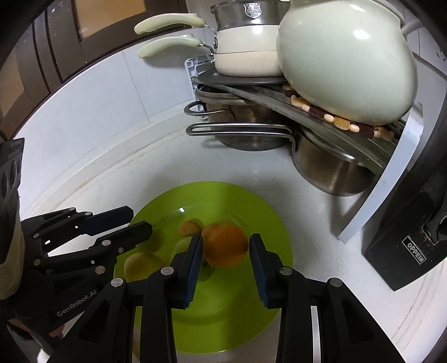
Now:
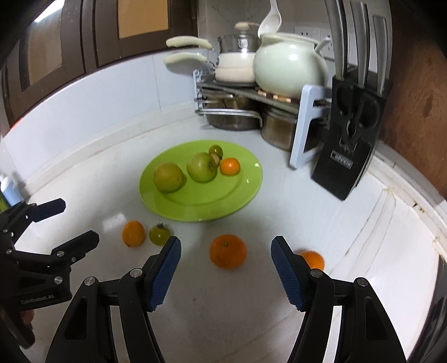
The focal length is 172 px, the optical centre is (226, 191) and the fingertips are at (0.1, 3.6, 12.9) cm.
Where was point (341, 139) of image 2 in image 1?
[426, 224]
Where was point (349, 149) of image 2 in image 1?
[430, 241]
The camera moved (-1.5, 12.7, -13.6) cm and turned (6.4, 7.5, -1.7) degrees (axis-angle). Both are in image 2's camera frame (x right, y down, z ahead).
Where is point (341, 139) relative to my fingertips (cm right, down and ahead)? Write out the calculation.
Match in image 1: (426, 224)
Lens distortion: too large to triangulate
Depth by eye ≈ 22.3 cm
Right of the camera ≈ 18.6 cm
Down from the camera ≈ -8.4 cm
From the fingertips = (right, down, depth) - fingertips = (18.6, -8.4, 22.3) - (0.1, 3.6, 12.9) = (18.5, -12.0, 9.4) cm
Between the fingers? no
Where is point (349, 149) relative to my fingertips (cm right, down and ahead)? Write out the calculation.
Match in image 1: (430, 241)
Lens distortion: too large to triangulate
Depth by eye ≈ 21.7 cm
Right of the camera ≈ 19.6 cm
Down from the camera ≈ -6.7 cm
From the fingertips = (right, down, depth) - fingertips = (19.6, -6.7, 21.7) - (0.1, 3.6, 12.9) = (19.5, -10.3, 8.8) cm
Between the fingers? no
